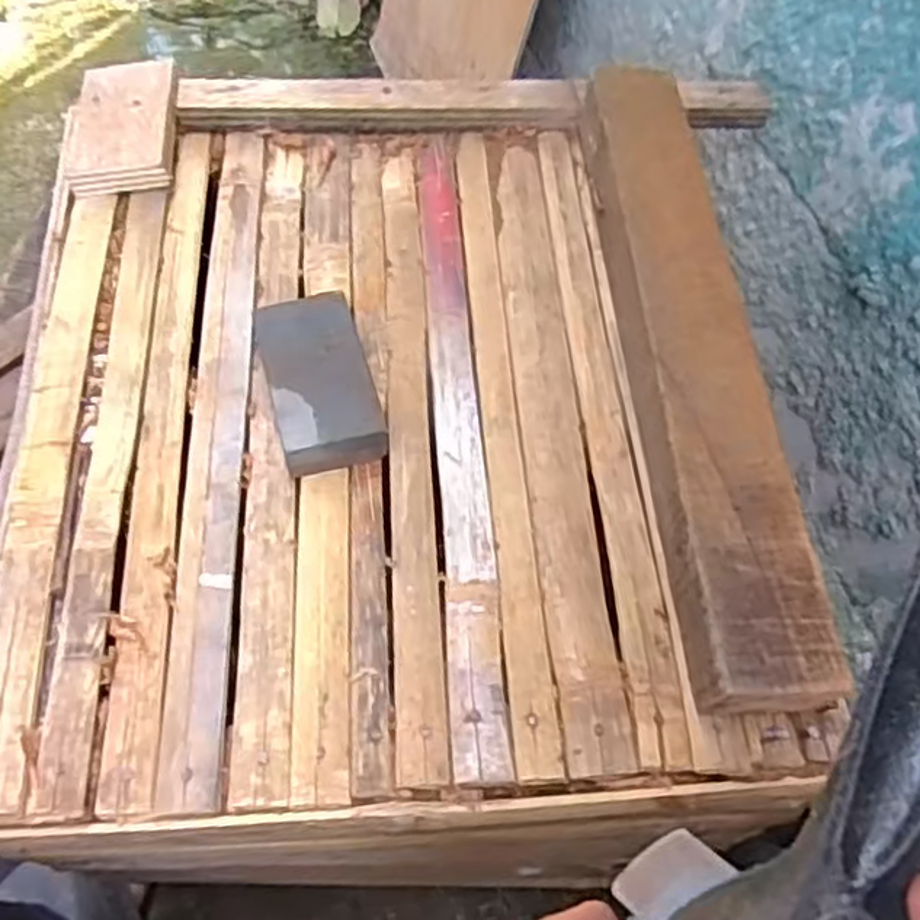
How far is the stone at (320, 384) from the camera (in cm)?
43.5
